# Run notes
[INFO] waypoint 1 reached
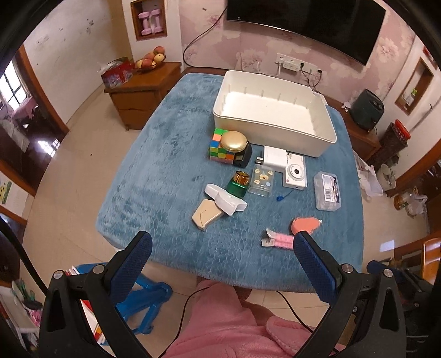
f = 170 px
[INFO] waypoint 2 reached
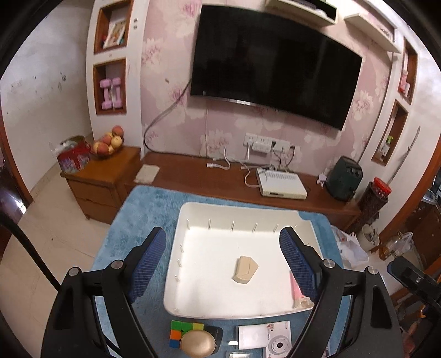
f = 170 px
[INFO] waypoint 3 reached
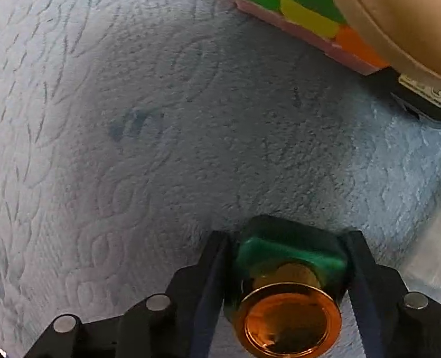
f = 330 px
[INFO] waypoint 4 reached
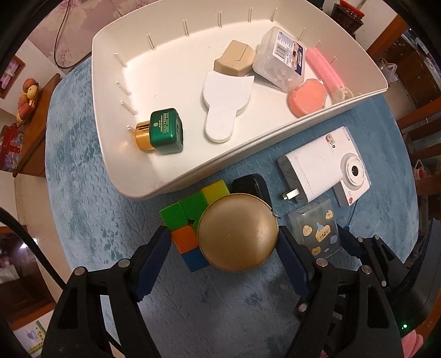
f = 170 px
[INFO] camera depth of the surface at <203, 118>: 0.180 meters.
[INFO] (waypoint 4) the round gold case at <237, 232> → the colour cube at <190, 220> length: 0.037 meters.
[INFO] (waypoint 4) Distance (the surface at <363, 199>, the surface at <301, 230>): 0.128 meters.
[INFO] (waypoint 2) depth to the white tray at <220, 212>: 0.389 meters.
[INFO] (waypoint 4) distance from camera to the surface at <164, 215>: 0.119 meters.
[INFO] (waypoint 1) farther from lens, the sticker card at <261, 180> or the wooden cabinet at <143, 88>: The wooden cabinet.
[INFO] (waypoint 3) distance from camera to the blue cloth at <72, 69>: 0.125 meters.
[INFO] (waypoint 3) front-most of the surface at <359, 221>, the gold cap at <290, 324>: The gold cap at <290, 324>.
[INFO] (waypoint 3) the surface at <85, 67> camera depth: 0.124 meters.
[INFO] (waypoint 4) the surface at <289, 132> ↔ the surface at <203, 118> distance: 0.100 meters.
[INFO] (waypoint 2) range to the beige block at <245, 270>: 0.326 meters.
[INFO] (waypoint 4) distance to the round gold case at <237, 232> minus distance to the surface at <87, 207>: -0.069 meters.
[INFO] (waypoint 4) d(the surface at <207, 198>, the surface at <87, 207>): 0.174 meters.
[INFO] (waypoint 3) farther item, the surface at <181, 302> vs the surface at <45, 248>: The surface at <45, 248>.
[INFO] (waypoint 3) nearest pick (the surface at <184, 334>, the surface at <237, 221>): The surface at <184, 334>.
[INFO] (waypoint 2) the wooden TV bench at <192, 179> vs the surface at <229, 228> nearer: The surface at <229, 228>.
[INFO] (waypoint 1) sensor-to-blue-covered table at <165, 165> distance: 0.385 meters.
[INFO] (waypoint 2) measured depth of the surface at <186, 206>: 0.372 meters.
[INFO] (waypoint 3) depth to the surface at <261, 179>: 0.120 meters.
